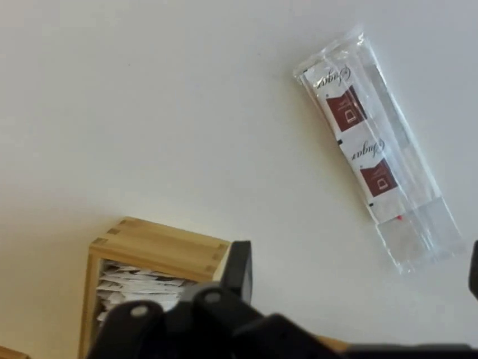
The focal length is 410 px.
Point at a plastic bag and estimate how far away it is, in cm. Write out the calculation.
Pixel: (340, 76)
Opposite edges: (326, 48), (432, 261)
Size in pixels = √((432 − 326)² + (261 − 48)²) = 238 px
Actual size ≈ 18.8 cm
Distance from the camera = focal length × actual size ÷ size in pixels = 410 × 18.8 ÷ 238 = 32.4 cm
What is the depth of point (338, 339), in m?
0.369
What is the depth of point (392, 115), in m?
0.303
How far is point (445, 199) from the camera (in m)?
0.320
